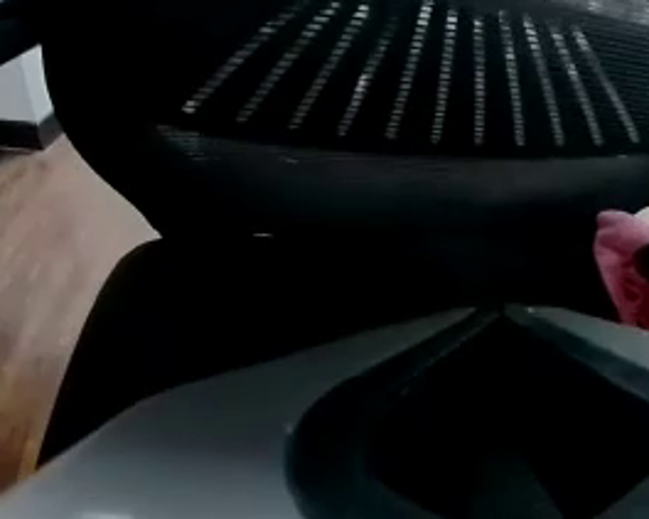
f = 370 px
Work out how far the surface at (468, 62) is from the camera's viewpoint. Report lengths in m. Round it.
0.20
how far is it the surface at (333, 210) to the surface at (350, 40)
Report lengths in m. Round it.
0.14
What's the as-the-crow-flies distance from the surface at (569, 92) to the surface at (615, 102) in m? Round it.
0.04
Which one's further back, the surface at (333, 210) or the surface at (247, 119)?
surface at (333, 210)
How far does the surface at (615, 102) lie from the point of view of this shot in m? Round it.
0.19
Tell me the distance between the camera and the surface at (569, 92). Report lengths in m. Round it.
0.20
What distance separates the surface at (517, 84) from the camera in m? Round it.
0.20
